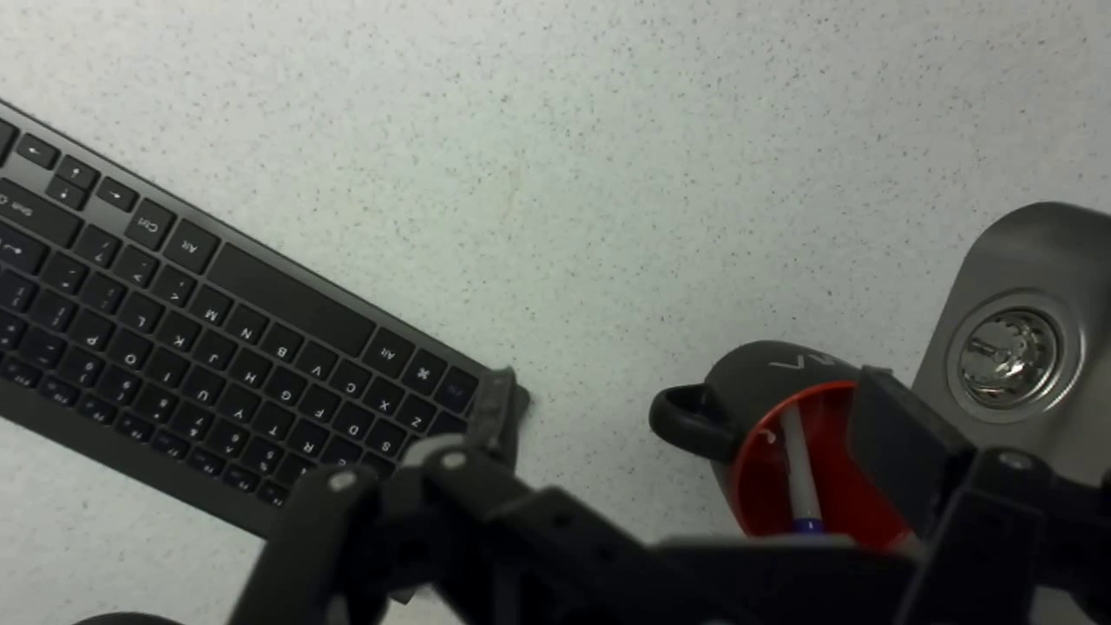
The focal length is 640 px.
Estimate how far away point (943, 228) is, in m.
0.332
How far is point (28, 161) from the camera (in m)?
0.289
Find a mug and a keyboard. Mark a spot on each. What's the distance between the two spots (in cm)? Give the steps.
Mug: pixel (715, 417), depth ≈ 29.1 cm
Keyboard: pixel (198, 363), depth ≈ 31.3 cm
Offset across the image ≈ 25.0 cm
Depth offset = 31.3 - 29.1 = 2.2 cm
Straight-line distance = sqrt(offset across the image^2 + depth offset^2) = sqrt(25.0^2 + 2.2^2) = 25.1 cm
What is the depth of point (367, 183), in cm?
31.1
